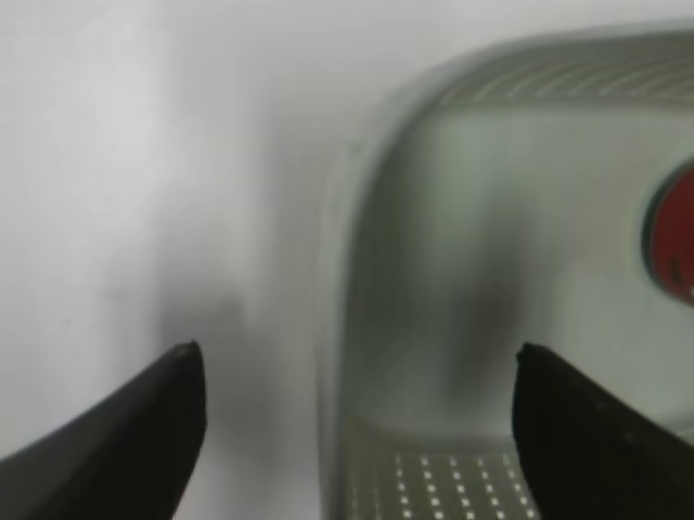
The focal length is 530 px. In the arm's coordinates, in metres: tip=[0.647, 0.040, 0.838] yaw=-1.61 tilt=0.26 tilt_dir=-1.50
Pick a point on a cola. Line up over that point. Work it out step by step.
Cola: at (678, 232)
Where the gripper would land: (313, 289)
Gap right in the picture ~ 0.118 m
Gap up in the picture ~ 0.018 m
Picture right, in the arm's axes = (cos(yaw), sin(yaw)) = (cos(-1.61), sin(-1.61)) = (-0.039, -0.999)
Picture up, in the arm's axes = (-sin(yaw), cos(yaw)) = (0.999, -0.039)
Move = gap right * picture right + gap up * picture up = 0.118 * (-0.039, -0.999) + 0.018 * (0.999, -0.039) = (0.013, -0.119) m
New position = tip + move = (0.647, 0.040) + (0.013, -0.119) = (0.660, -0.079) m
Distance to move = sqrt(0.013**2 + (-0.119)**2) = 0.120 m
Lined up before the move (within 0.02 m)? 0.120 >= 0.02, so no
